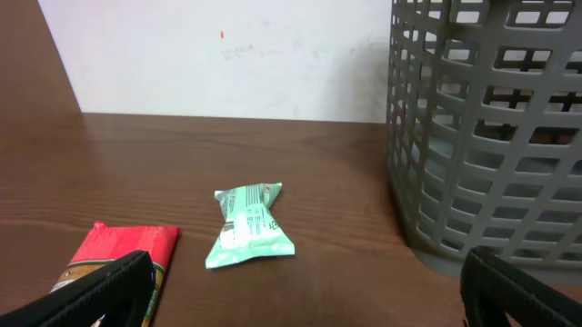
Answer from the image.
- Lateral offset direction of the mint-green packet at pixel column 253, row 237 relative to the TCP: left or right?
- Left, no doubt.
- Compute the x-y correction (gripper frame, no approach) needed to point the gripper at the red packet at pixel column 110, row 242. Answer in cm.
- The alignment correction needed for the red packet at pixel column 110, row 242 in the end effector's frame is 18.5 cm left and 13.1 cm down.
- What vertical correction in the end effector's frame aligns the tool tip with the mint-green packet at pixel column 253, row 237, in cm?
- In the gripper frame, the vertical correction needed to align with the mint-green packet at pixel column 253, row 237 is 12.5 cm down.
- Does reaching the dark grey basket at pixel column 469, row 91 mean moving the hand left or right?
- Pretty sure it's right.
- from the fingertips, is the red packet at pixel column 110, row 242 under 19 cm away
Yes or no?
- No
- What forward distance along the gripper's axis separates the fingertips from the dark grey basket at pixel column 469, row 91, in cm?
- The dark grey basket at pixel column 469, row 91 is 12.0 cm ahead.
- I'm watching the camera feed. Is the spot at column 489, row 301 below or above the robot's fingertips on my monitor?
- In the frame, the spot at column 489, row 301 is below the robot's fingertips.
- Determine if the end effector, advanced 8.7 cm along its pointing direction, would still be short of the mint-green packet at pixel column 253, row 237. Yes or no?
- Yes
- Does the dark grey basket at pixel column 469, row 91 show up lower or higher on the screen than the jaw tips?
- The dark grey basket at pixel column 469, row 91 is higher in the image.
